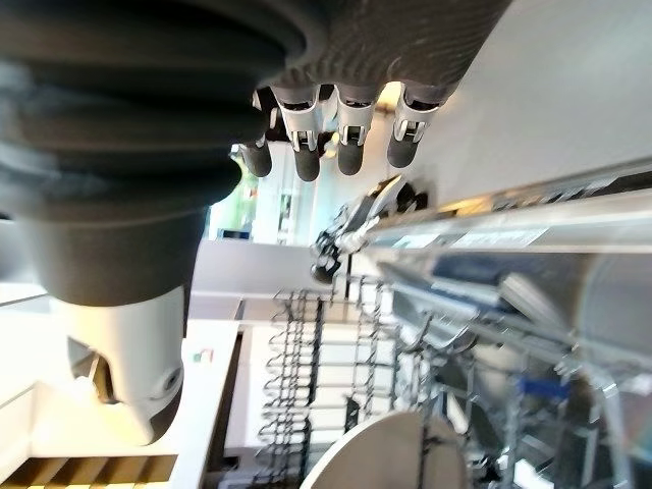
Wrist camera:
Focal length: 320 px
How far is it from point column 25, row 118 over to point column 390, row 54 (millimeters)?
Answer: approx. 71 millimeters
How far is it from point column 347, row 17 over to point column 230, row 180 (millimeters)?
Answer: approx. 39 millimeters
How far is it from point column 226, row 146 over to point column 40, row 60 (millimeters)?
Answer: approx. 28 millimeters
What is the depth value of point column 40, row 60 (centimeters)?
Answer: approx. 4 centimeters
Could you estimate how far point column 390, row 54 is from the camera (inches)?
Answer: approx. 3 inches
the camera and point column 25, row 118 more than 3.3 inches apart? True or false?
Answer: false
